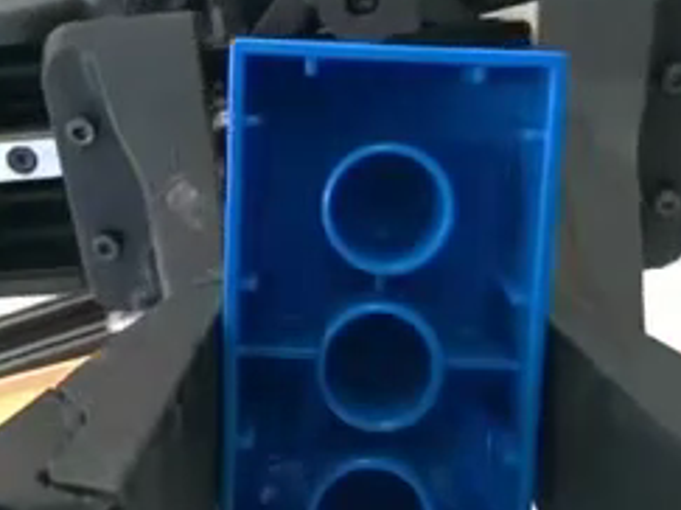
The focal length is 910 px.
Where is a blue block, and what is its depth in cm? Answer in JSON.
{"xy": [396, 141], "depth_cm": 8.7}
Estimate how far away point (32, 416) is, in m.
0.069
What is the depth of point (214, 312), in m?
0.093
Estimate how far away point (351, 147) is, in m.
0.087
